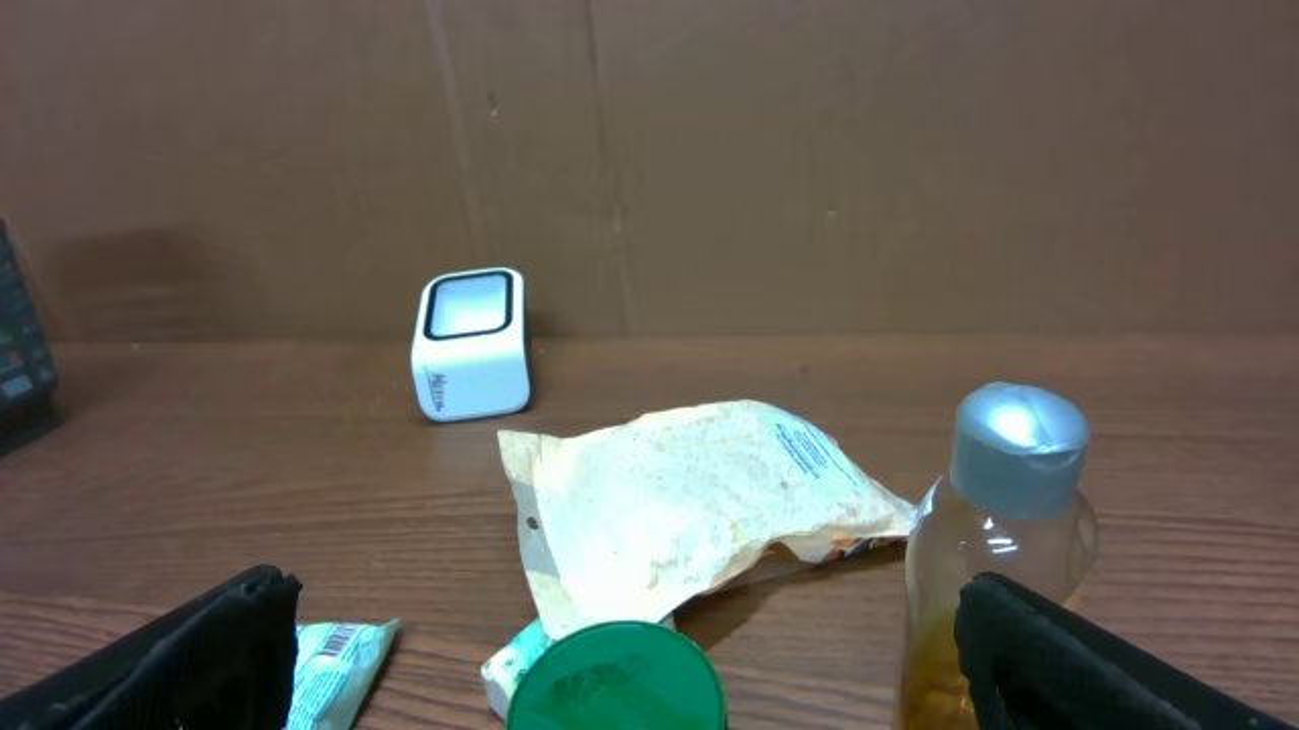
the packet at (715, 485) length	189 mm
